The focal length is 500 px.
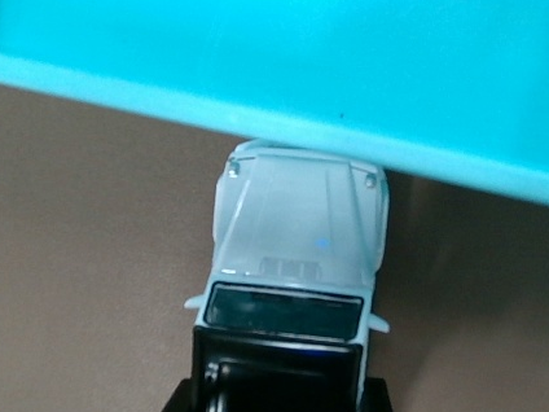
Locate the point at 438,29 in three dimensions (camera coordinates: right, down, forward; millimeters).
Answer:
(54, -58, 161)

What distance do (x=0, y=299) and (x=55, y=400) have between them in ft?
0.141

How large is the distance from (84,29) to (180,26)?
0.110 ft

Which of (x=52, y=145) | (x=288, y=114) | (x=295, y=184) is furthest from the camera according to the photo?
(x=52, y=145)

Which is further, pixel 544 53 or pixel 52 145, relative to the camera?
pixel 52 145

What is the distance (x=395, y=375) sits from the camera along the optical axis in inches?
6.77

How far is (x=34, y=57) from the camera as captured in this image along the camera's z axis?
0.598 feet

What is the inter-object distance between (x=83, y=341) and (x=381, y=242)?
11.9cm

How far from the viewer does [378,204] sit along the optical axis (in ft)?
0.458

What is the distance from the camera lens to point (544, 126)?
158 mm

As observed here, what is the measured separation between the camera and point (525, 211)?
16.1cm

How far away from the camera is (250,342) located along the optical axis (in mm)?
123

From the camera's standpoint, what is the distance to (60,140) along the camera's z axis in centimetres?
18.4

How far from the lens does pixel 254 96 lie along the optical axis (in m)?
0.171

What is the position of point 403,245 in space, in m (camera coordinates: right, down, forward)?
(0.044, 0.014, 0.169)

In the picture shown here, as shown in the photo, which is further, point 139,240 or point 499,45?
point 139,240

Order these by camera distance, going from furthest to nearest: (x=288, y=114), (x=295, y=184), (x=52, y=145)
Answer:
(x=52, y=145) > (x=288, y=114) > (x=295, y=184)

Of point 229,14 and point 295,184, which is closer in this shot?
point 295,184

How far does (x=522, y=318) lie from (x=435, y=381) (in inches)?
1.46

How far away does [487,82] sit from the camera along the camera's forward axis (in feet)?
0.524

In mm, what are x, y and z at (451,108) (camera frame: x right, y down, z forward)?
(58, -32, 162)

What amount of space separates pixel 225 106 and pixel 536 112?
0.332ft

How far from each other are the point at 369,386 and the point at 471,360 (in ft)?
0.151
